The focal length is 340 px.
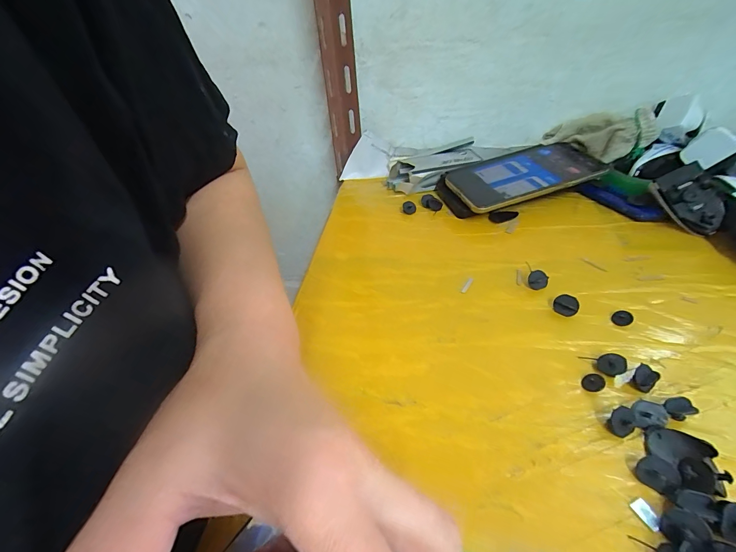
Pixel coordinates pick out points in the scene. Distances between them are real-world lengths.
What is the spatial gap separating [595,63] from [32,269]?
54.7cm

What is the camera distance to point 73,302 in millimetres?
138

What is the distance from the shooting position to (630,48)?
15.30 inches

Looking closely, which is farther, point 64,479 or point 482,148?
point 482,148

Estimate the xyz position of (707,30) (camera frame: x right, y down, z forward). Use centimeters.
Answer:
(36.1, -26.1, 35.6)

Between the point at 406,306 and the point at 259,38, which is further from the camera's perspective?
the point at 259,38

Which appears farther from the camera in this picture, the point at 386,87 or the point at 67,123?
the point at 386,87

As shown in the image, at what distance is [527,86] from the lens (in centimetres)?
42.9

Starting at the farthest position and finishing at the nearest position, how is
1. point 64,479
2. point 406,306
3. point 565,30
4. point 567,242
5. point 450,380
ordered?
point 565,30 > point 567,242 > point 406,306 > point 450,380 > point 64,479

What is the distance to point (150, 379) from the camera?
15.5 centimetres

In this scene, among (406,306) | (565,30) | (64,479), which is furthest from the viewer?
(565,30)

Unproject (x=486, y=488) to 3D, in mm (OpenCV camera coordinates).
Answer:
(67, 119, 188)

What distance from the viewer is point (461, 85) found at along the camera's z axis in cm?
44.5

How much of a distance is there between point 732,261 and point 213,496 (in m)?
0.431

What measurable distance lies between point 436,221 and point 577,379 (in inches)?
8.85

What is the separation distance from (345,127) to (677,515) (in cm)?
47.6

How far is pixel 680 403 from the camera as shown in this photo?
0.204 meters

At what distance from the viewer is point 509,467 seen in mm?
194

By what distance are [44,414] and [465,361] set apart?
232 mm

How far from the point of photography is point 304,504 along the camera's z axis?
101mm

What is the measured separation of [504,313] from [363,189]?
277 mm

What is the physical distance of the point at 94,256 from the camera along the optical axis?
0.460 ft

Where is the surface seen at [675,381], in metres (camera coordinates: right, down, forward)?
(0.204, 0.070, 0.222)
